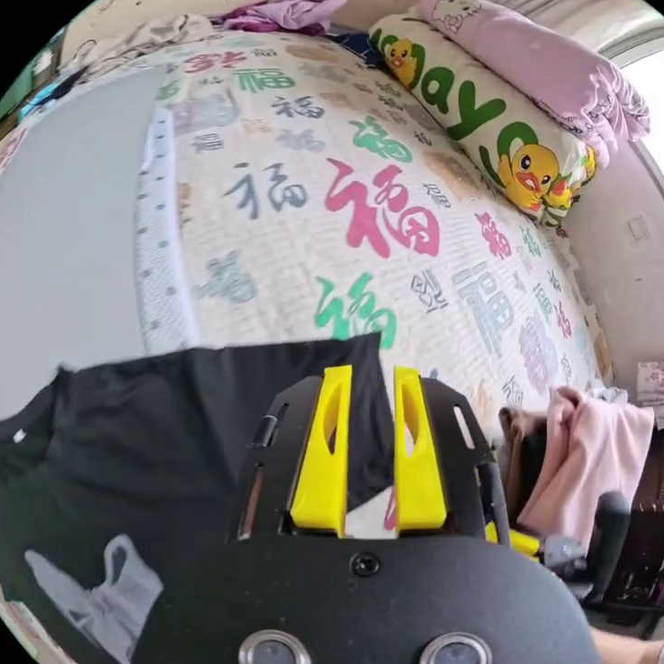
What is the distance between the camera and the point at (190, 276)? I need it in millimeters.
around 275 millimeters

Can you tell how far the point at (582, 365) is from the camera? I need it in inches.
around 21.7 inches

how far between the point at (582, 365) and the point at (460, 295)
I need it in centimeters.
around 61.0 centimeters

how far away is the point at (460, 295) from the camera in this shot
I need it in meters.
around 0.398 meters

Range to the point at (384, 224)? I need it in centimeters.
around 38.8 centimeters

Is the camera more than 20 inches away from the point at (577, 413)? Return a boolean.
false

